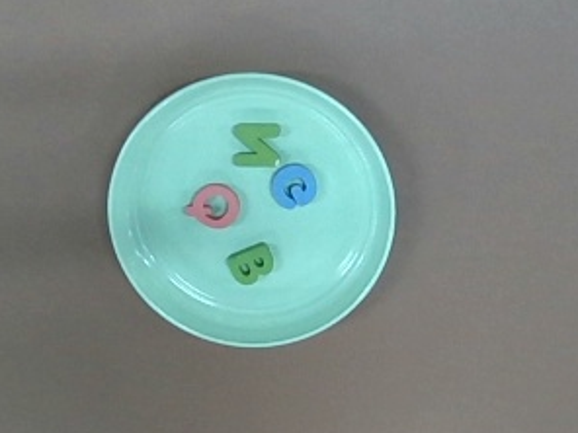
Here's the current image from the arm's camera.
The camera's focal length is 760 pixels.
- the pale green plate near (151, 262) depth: 55.0 centimeters
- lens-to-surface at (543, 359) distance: 57.8 centimeters
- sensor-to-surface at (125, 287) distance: 56.9 centimeters
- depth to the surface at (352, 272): 54.8 centimeters
